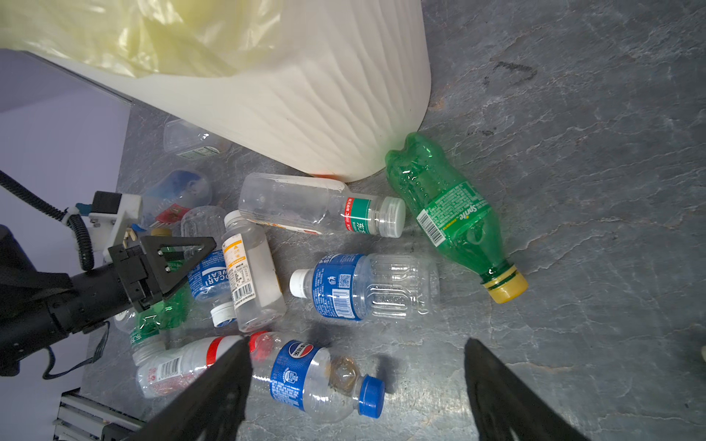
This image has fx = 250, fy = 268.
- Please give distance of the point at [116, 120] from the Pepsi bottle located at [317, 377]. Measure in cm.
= 85.6
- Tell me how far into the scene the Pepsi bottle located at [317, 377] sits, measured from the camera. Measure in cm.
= 24.8
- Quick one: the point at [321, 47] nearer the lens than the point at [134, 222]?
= yes
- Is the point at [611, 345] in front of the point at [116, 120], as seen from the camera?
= yes
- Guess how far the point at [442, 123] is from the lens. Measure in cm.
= 29.0
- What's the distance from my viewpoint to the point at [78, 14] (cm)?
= 9.0
